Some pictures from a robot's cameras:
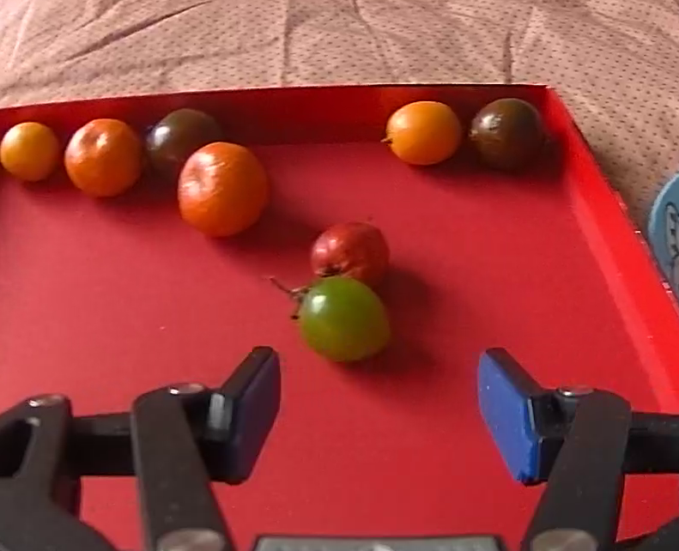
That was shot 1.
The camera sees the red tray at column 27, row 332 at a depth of 0.248 m.
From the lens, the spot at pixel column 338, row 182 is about 0.310 m away.
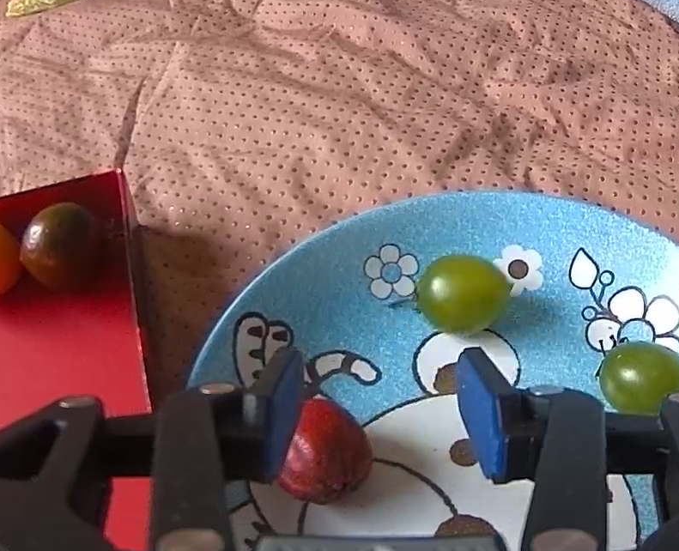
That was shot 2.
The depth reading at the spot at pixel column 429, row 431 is 0.217 m.
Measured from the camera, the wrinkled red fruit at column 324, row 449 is 0.186 m away.
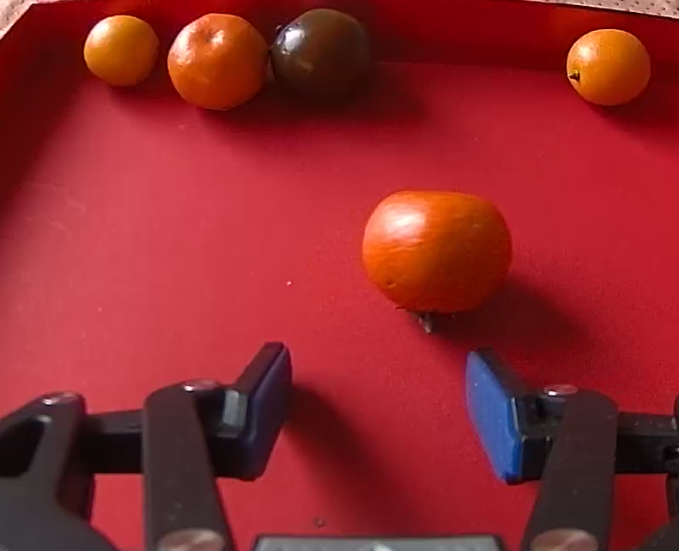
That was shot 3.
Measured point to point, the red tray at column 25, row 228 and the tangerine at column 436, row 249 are 0.150 m apart.
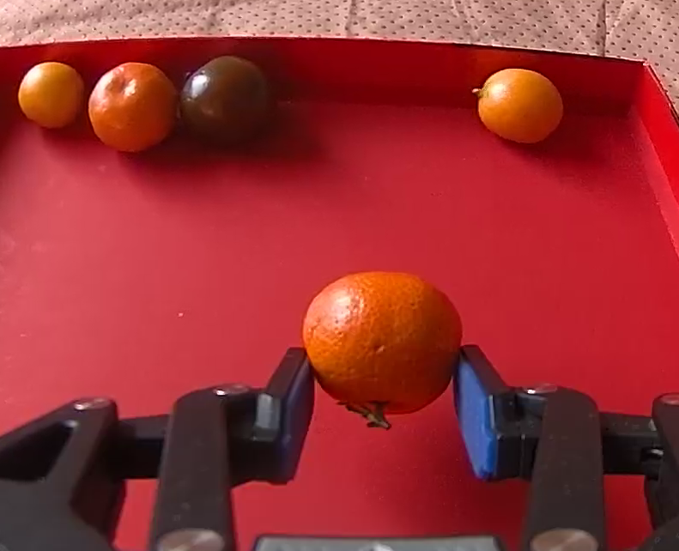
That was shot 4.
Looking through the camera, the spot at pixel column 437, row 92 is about 0.278 m away.
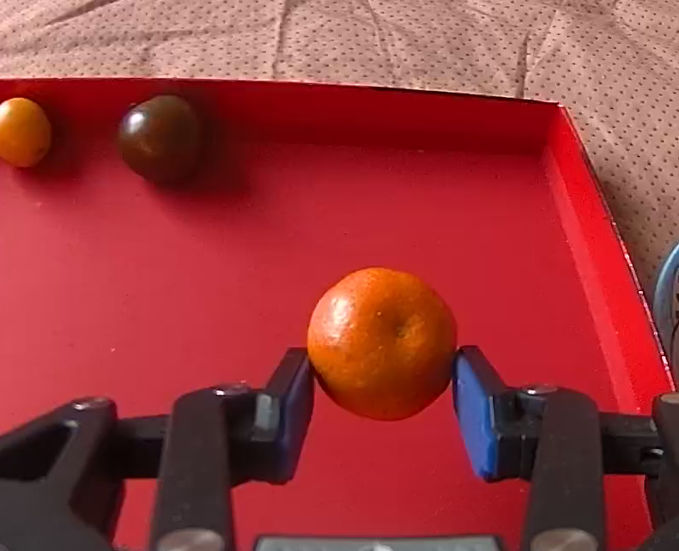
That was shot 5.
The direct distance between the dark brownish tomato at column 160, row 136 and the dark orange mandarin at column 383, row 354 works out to 0.165 m.
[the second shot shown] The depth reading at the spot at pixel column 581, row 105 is 0.309 m.
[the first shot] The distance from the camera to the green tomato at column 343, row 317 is 0.225 m.
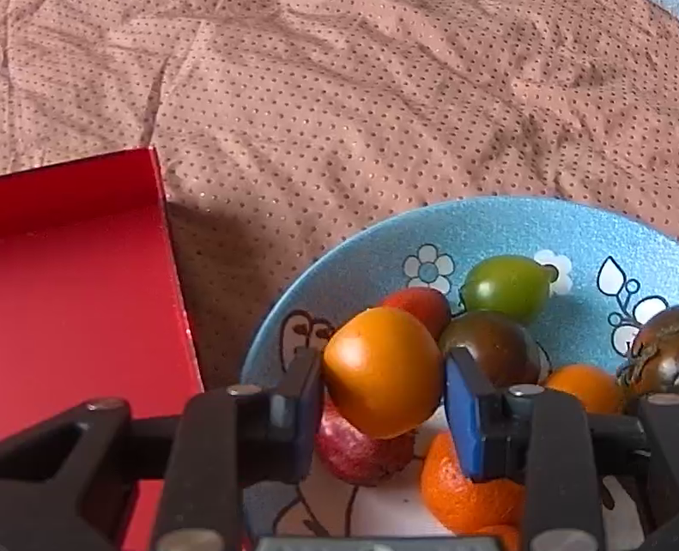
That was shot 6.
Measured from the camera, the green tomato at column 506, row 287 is 0.231 m away.
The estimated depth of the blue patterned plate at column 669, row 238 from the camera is 0.238 m.
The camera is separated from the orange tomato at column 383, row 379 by 0.141 m.
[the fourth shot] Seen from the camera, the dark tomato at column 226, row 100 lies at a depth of 0.249 m.
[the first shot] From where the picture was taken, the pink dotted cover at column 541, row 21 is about 0.403 m away.
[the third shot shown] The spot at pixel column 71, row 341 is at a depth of 0.185 m.
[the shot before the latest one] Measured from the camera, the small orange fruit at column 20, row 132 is 0.264 m away.
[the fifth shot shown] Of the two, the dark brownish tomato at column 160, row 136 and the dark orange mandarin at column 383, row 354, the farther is the dark brownish tomato.
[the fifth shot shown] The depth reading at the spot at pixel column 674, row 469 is 0.075 m.
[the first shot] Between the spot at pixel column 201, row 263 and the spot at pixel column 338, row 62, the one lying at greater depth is the spot at pixel column 338, row 62.
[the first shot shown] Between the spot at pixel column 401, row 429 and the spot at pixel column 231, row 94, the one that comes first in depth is the spot at pixel column 401, row 429.
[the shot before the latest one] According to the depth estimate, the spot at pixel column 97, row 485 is 0.085 m from the camera.
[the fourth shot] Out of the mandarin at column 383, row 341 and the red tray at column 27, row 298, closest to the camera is the mandarin.
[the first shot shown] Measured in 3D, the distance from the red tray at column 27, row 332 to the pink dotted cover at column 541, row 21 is 0.372 m.
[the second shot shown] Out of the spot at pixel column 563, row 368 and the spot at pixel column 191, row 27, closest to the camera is the spot at pixel column 563, row 368.
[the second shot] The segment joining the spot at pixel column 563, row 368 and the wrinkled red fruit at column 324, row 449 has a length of 0.098 m.
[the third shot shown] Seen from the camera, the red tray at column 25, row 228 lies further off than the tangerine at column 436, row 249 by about 0.057 m.
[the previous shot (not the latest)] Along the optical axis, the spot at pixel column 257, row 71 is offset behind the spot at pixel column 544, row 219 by 0.053 m.
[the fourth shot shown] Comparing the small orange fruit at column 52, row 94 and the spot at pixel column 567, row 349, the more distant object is the small orange fruit at column 52, row 94.
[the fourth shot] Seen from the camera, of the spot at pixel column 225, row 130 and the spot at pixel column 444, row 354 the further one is the spot at pixel column 225, row 130.
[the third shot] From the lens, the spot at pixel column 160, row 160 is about 0.232 m away.
